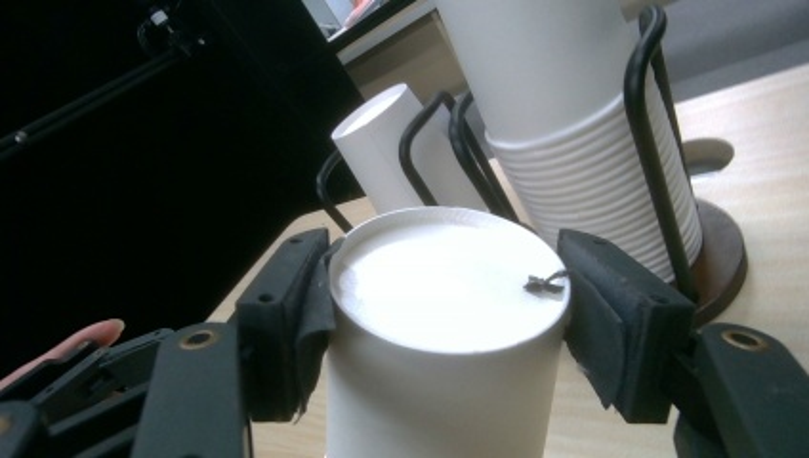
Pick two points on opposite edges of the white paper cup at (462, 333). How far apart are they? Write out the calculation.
Physical size ≈ 4.5 cm
Edge pixels: (337, 331), (562, 336)
Size in the image = √((562 - 337)² + (336 - 331)²) = 225 px
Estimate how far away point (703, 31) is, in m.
1.717
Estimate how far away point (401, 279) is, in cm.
9.1
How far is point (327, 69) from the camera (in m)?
1.355
